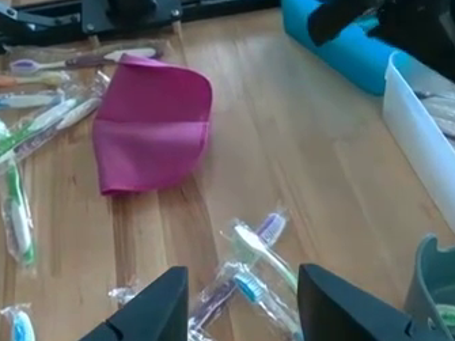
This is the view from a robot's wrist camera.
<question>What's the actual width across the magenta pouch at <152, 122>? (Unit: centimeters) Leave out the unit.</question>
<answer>11.9</answer>
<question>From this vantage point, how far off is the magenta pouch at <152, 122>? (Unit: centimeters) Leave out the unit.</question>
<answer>44.8</answer>
